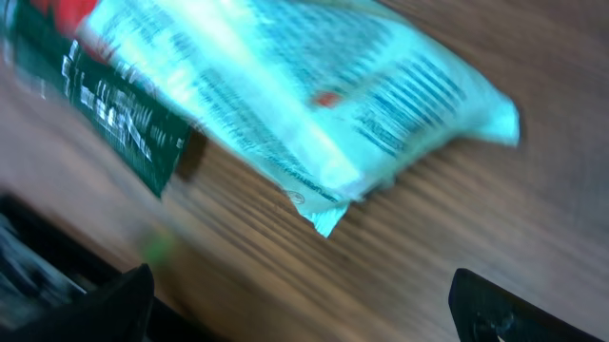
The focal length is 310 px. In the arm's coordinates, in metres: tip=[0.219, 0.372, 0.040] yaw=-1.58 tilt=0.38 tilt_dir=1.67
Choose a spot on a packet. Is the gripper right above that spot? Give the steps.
Packet: pixel (311, 81)
Where the gripper would land: (333, 221)
Error right in the picture ≈ -0.003 m
Error up in the picture ≈ 0.058 m
Picture right, in the arm's axes = (cos(yaw), sin(yaw)) = (cos(-1.58), sin(-1.58)) = (-0.009, -1.000)
Picture up, in the arm's axes = (-sin(yaw), cos(yaw)) = (1.000, -0.009)
Move = error right × picture right + error up × picture up = -0.003 × (-0.009, -1.000) + 0.058 × (1.000, -0.009) = (0.058, 0.002) m
Goal = tip + move = (0.219, 0.372) + (0.058, 0.002) = (0.277, 0.374) m
Distance to move = √(0.058² + 0.002²) = 0.058 m
Lined up (within 0.02 m)? 0.058 ≥ 0.02, so no
